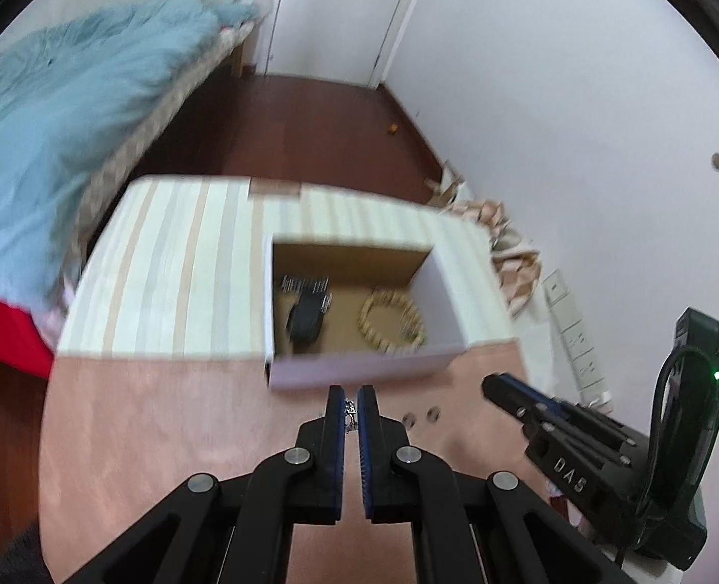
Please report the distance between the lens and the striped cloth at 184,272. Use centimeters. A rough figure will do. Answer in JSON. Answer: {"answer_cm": 31}
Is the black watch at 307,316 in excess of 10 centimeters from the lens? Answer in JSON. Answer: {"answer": true}
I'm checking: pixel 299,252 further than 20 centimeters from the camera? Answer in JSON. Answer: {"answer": true}
